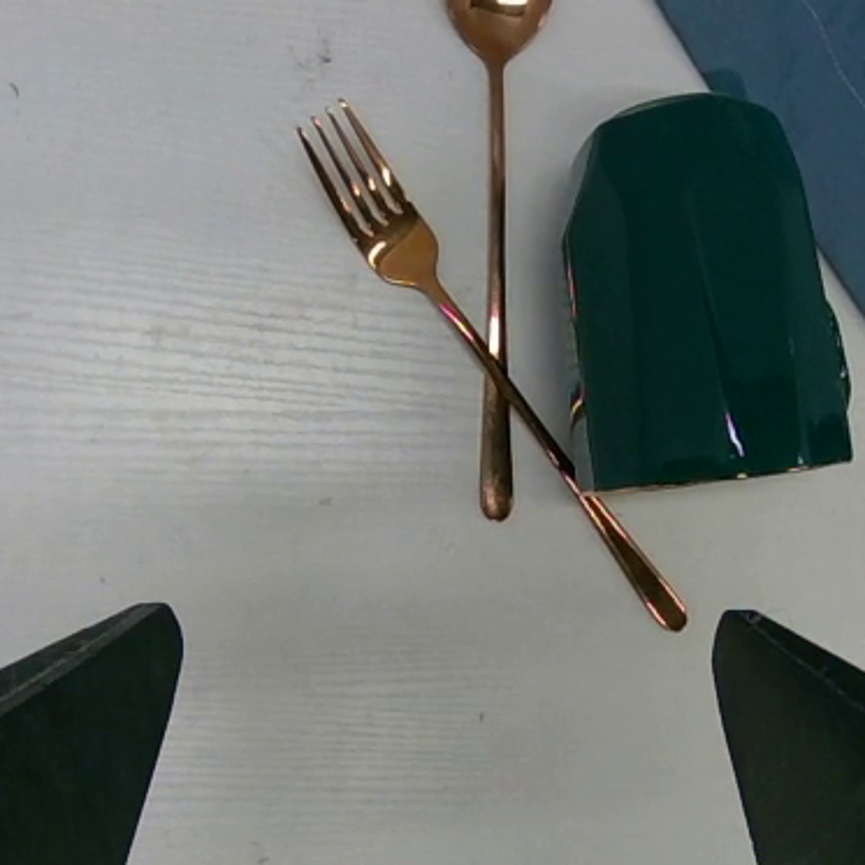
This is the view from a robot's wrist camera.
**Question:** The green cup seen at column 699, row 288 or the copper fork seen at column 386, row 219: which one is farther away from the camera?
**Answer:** The copper fork.

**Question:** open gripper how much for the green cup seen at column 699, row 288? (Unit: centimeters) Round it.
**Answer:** 7 cm.

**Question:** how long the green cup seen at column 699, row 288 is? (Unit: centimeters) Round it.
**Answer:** 11 cm.

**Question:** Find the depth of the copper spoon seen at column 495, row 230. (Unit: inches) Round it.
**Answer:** 12 in.

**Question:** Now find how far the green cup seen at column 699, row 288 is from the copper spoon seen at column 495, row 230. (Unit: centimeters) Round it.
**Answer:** 9 cm.

